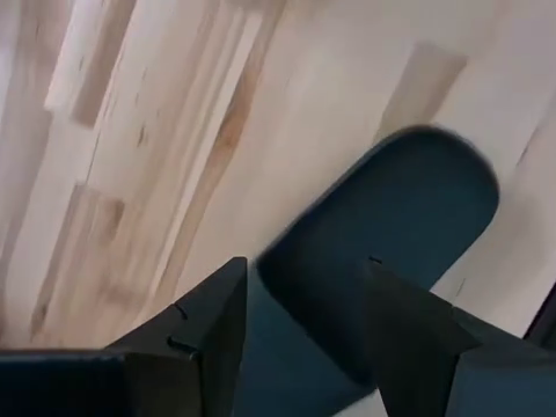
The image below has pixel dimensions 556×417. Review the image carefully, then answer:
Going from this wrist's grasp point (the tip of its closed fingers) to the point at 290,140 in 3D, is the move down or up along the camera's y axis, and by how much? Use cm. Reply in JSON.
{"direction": "up", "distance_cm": 6.6}

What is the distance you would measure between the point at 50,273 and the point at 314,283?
0.218 metres

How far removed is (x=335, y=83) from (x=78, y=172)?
0.202 meters

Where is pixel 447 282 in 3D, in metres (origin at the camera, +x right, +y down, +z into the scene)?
(0.112, 0.049, 0.248)

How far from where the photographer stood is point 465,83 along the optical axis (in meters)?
0.231

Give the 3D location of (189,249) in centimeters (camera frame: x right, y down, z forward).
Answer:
(-6.6, 3.0, 27.7)

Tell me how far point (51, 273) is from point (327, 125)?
9.72 inches

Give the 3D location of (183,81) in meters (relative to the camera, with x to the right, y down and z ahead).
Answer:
(-0.066, -0.089, 0.262)

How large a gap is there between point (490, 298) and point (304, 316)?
0.123 metres

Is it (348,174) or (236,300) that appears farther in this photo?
(348,174)

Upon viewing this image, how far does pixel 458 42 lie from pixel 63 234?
312 mm

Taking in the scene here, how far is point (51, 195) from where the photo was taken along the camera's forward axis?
0.955ft

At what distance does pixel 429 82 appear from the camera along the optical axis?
234 millimetres

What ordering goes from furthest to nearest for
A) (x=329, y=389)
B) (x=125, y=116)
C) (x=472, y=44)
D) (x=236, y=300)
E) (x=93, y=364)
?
1. (x=125, y=116)
2. (x=472, y=44)
3. (x=329, y=389)
4. (x=236, y=300)
5. (x=93, y=364)

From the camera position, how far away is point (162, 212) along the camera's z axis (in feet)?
0.908

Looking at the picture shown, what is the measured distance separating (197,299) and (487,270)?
0.739 feet

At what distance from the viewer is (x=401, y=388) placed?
7.6 cm

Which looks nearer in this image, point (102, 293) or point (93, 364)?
point (93, 364)

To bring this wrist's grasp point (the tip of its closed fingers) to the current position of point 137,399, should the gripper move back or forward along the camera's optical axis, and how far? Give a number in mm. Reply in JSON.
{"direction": "back", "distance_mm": 71}

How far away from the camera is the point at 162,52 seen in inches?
10.31

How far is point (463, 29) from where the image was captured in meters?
0.227

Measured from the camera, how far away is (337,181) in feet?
0.794

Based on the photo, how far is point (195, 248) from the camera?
27.6 centimetres

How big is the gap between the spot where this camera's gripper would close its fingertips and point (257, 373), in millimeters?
134

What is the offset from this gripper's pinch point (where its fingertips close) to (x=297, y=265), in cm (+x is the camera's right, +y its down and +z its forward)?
(0.3, 1.6, 12.6)

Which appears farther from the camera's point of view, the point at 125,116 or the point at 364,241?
the point at 125,116

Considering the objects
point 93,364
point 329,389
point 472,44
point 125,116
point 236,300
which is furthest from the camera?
point 125,116
